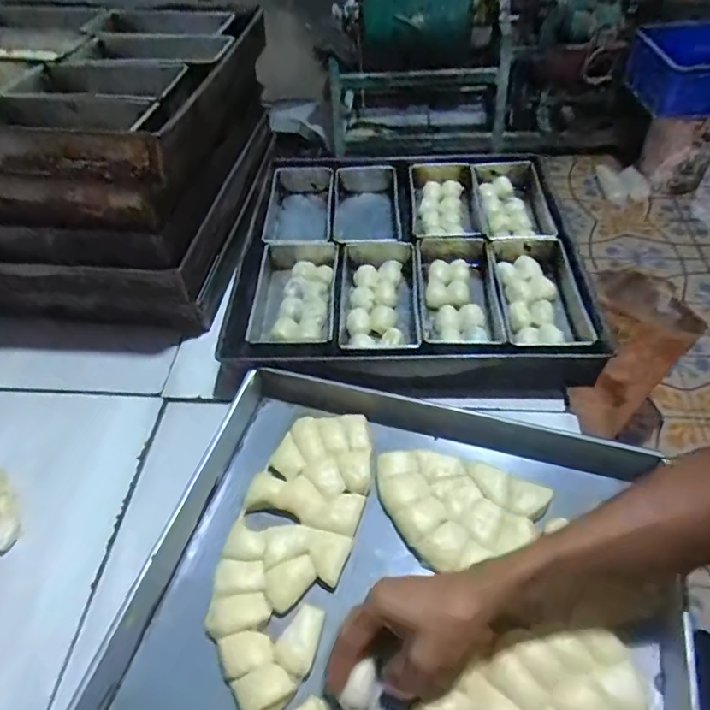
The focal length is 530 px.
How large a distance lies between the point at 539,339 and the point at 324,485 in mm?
330

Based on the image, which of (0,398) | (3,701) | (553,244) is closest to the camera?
(3,701)

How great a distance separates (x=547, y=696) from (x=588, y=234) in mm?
2261

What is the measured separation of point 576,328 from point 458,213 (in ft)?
0.933

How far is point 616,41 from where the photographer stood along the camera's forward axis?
2.007m

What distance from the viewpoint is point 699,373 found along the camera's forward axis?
5.806 ft

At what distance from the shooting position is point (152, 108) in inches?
23.31

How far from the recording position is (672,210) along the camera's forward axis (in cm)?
233.2

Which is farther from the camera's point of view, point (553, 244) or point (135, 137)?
point (553, 244)

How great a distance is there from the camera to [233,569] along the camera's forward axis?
0.499m

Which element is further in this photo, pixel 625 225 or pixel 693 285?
pixel 625 225

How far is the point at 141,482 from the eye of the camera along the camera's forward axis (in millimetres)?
592

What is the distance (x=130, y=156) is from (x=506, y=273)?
19.20 inches

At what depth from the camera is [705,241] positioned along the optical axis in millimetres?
2196

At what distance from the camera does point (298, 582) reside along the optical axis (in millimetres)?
491

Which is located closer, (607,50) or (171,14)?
(171,14)

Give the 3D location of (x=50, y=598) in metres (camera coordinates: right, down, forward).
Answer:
(-0.302, 0.241, 0.524)

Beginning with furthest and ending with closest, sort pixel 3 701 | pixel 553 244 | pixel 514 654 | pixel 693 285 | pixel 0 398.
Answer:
pixel 693 285 > pixel 553 244 > pixel 0 398 > pixel 3 701 > pixel 514 654

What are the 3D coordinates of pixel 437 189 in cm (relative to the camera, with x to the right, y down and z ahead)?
(13.9, -27.8, 88.7)

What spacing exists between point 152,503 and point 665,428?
157.5cm

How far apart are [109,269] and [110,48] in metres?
0.364

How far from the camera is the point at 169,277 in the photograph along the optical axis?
64.3 centimetres

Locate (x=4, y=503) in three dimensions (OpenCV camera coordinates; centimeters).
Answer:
(-37.2, 15.7, 56.1)
